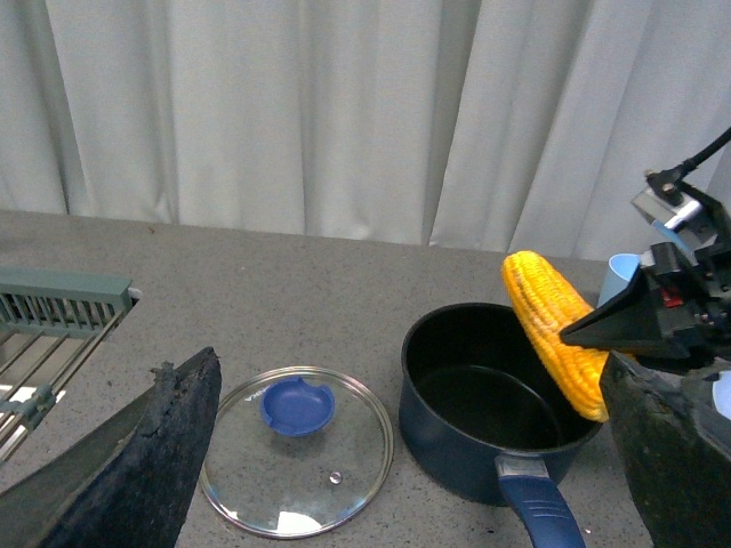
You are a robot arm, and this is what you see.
* **fingertip centering move for the pot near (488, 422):** Right by 106 mm / down by 262 mm
* **the corn left-right relation to gripper:** Right
* **fingertip approach distance the corn:** 200 mm
* **fingertips to the pot along approach axis:** 225 mm
